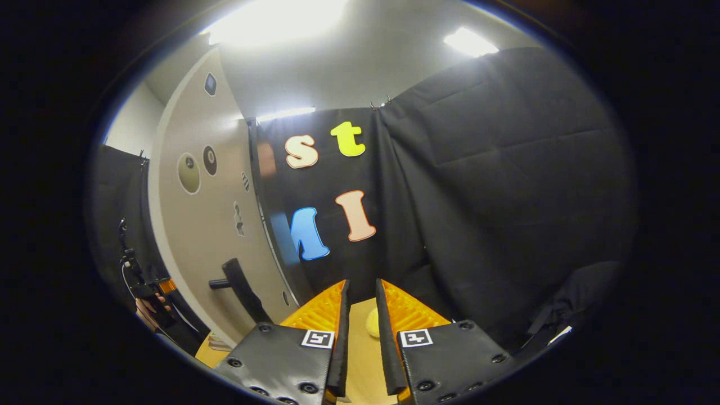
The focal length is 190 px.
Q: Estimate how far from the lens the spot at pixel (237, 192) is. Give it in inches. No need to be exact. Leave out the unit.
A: 10
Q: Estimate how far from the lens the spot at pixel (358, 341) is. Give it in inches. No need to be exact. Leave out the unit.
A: 21
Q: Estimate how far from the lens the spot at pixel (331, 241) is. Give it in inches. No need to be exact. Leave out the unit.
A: 35
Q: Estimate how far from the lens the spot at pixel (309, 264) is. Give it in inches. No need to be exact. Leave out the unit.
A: 33
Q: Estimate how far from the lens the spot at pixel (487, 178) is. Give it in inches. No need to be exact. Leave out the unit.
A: 24
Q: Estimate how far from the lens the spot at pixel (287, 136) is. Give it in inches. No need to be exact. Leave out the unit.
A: 35
